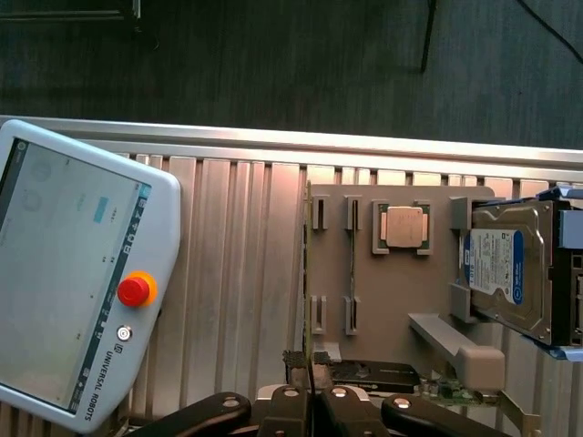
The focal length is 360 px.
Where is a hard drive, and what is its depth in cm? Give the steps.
Location: (521, 270)
Opposite edges: (521, 200), (521, 332)
Apparent span = 332 − 200 = 132 px
True span ≈ 10.2 cm
Depth = focal length × true span / apparent span = 360 × 10.2 / 132 = 27.8 cm
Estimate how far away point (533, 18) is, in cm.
123.4
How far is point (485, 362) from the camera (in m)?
0.254
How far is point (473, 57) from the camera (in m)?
1.232
